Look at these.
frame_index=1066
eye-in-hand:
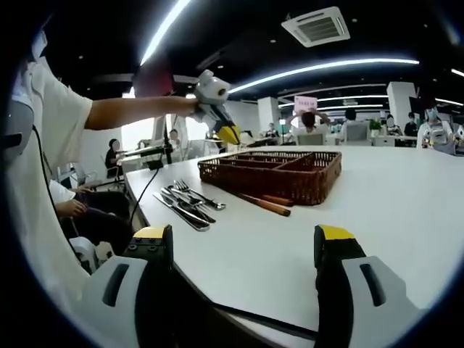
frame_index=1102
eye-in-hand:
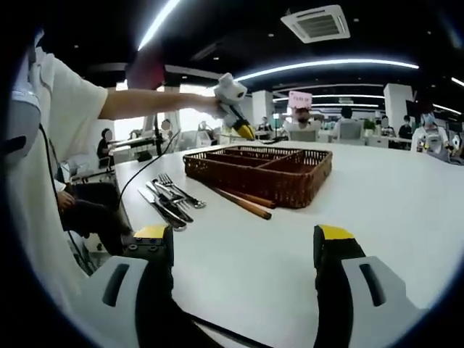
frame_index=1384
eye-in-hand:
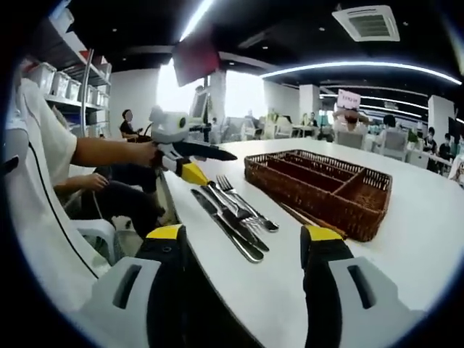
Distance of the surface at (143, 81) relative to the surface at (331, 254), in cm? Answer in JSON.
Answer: {"answer_cm": 499.2}
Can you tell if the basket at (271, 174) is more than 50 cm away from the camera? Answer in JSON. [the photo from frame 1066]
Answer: {"answer": false}
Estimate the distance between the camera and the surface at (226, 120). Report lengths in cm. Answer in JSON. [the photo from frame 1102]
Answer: {"answer_cm": 40.0}
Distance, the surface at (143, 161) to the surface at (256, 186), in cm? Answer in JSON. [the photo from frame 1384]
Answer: {"answer_cm": 26.0}
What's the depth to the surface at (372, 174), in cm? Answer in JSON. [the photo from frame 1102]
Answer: {"answer_cm": 31.4}
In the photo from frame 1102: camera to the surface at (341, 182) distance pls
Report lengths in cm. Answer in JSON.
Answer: {"answer_cm": 29.1}
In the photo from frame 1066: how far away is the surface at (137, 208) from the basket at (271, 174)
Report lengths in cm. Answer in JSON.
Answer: {"answer_cm": 30.3}
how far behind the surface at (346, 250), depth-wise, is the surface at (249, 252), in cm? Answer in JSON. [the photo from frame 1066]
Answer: {"answer_cm": 7.8}
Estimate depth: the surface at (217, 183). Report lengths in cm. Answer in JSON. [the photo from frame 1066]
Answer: {"answer_cm": 37.3}
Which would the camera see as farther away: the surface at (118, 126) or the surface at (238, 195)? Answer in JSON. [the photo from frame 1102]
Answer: {"answer": "surface at (118, 126)"}
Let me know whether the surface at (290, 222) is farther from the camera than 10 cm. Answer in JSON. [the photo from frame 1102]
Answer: {"answer": true}
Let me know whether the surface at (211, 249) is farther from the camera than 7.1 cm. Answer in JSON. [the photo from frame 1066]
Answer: {"answer": true}
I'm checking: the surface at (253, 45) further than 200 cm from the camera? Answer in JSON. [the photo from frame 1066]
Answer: {"answer": true}
